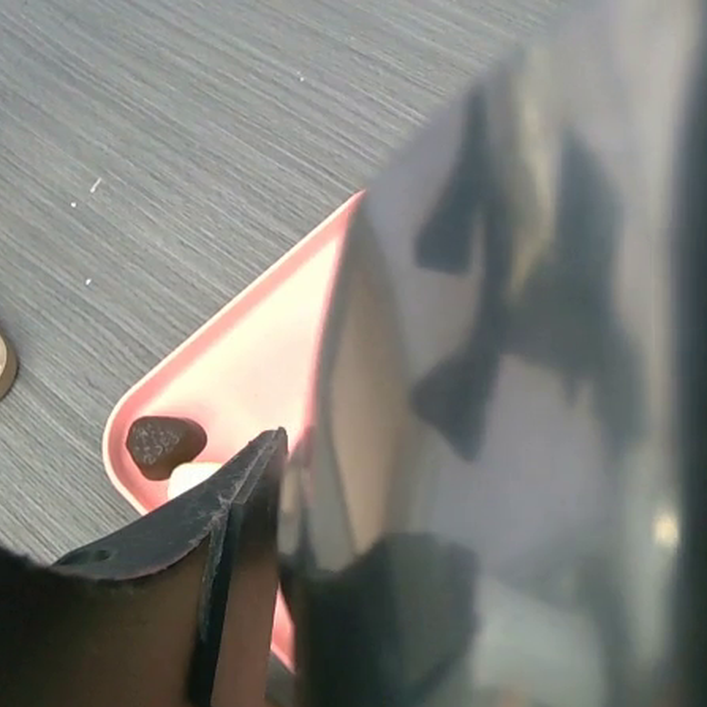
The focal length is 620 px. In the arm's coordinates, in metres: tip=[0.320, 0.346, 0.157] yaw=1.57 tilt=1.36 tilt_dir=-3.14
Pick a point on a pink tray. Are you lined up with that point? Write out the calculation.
Pink tray: at (212, 380)
Where the gripper would land, going straight down: (374, 564)
Error right in the picture ≈ -0.080 m
Error up in the picture ≈ 0.087 m
Picture right, in the arm's axes = (cos(yaw), sin(yaw)) = (cos(1.57), sin(1.57)) = (0.001, 1.000)
Picture up, in the arm's axes = (-sin(yaw), cos(yaw)) = (-1.000, 0.001)
Move = error right × picture right + error up × picture up = -0.080 × (0.001, 1.000) + 0.087 × (-1.000, 0.001) = (-0.087, -0.080) m
Goal = tip + move = (0.320, 0.346) + (-0.087, -0.080) = (0.233, 0.266) m
Length of the move = √((-0.087)² + (-0.080)²) = 0.118 m
Lined up (within 0.02 m)? 0.118 ≥ 0.02, so no
